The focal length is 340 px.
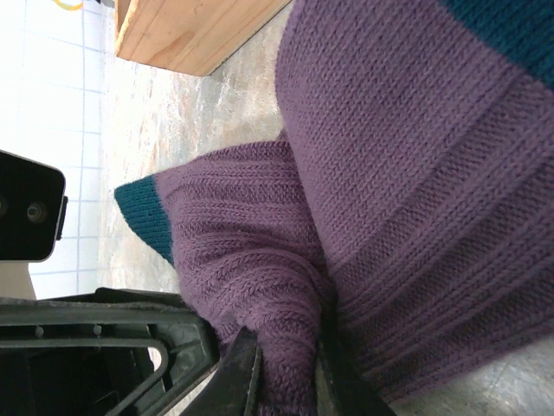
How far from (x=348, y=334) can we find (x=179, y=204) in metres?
0.068

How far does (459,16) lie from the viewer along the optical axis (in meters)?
0.063

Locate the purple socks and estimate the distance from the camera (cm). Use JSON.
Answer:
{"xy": [416, 172], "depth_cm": 7.3}

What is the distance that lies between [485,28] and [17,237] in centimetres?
17.2

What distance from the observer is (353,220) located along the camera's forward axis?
8.5 centimetres

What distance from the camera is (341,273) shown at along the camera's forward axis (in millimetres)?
91

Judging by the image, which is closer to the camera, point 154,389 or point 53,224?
point 154,389

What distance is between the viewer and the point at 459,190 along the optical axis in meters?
0.068

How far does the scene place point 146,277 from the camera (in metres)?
0.311

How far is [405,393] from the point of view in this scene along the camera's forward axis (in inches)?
3.34

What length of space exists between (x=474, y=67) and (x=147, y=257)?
301 mm

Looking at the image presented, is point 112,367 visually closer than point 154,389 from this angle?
No

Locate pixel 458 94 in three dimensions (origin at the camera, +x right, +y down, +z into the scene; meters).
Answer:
(0.035, -0.022, 0.066)

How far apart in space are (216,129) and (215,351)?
12.3cm

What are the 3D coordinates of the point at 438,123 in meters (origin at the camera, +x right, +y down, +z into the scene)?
(0.032, -0.017, 0.068)

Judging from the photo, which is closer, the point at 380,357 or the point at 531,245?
the point at 531,245

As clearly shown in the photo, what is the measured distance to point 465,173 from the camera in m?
0.067

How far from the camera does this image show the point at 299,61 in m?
0.082
